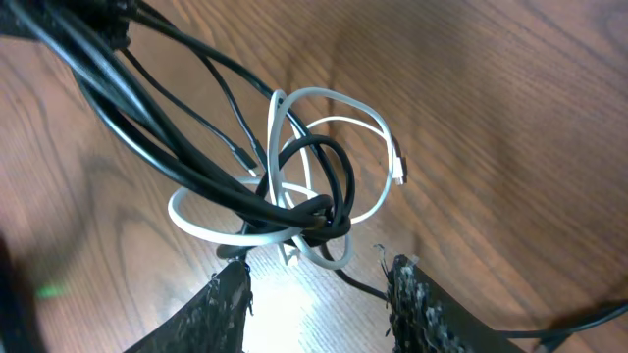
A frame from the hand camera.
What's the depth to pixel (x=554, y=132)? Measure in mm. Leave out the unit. 255
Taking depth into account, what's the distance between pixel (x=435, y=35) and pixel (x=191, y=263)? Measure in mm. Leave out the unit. 330
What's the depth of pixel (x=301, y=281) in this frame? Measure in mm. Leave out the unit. 286
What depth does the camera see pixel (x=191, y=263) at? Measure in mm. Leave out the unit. 323
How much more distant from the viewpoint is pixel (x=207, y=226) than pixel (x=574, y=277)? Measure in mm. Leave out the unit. 99
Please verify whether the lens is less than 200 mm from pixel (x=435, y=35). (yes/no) no
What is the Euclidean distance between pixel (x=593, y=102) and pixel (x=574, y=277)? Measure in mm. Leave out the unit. 139
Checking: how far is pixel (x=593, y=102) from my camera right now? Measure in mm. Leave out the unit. 253
